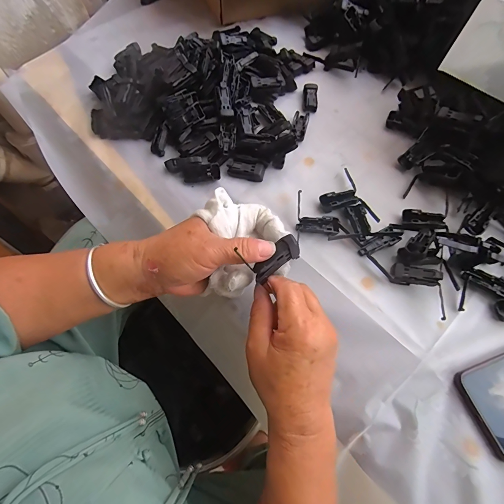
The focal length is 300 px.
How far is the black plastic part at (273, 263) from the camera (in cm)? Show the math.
Edges: (247, 267), (292, 235)
Physical size ≈ 4.8 cm
Apparent size = √((292 − 247)² + (267 − 235)²) = 55 px
Depth = focal length × physical size / apparent size = 300 × 4.8 / 55 = 26.2 cm
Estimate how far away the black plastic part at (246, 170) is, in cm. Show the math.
Edges: (227, 164), (264, 173)
Physical size ≈ 4.9 cm
Apparent size = √((264 − 227)² + (173 − 164)²) = 38 px
Depth = focal length × physical size / apparent size = 300 × 4.9 / 38 = 38.7 cm
